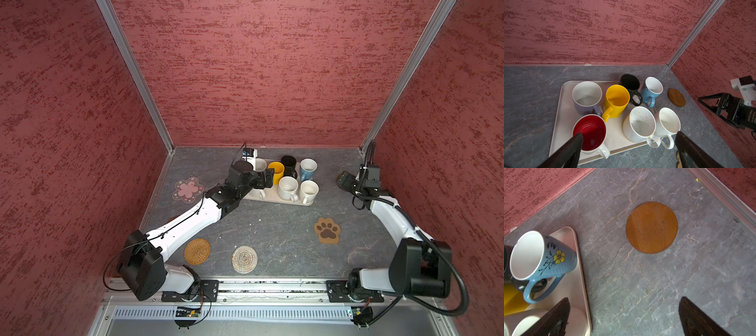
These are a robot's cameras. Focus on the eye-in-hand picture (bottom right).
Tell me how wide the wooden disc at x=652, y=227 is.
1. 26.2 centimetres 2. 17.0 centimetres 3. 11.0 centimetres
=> 3.
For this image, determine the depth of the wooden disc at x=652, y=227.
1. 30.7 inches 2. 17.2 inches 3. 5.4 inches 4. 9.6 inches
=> 4.
